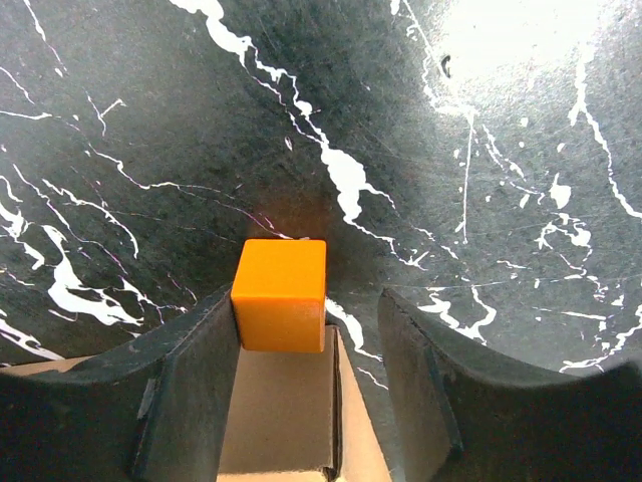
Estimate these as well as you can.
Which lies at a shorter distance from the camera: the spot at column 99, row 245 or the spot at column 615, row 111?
the spot at column 615, row 111
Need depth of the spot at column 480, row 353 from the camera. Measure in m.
about 0.082 m
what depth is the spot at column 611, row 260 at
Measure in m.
about 0.141 m
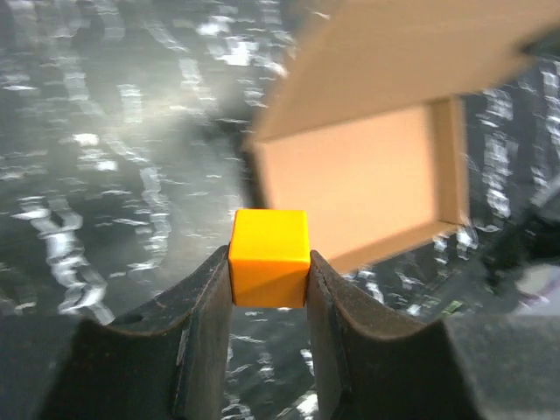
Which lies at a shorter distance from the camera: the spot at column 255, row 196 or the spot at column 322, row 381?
the spot at column 322, row 381
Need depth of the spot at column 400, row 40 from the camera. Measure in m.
about 0.180 m
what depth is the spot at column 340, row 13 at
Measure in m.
about 0.145 m
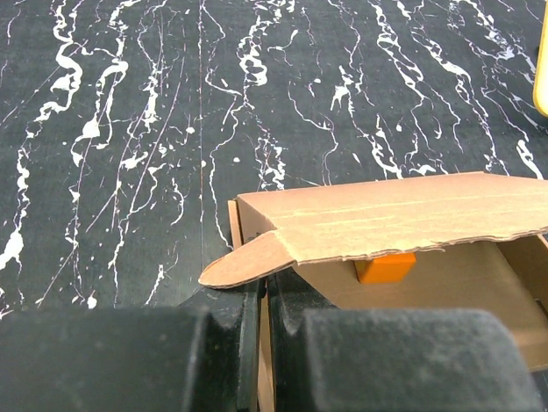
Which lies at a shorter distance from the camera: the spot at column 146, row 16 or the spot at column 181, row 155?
the spot at column 181, row 155
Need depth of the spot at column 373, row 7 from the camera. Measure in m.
about 0.411 m
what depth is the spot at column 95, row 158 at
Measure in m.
about 0.265 m
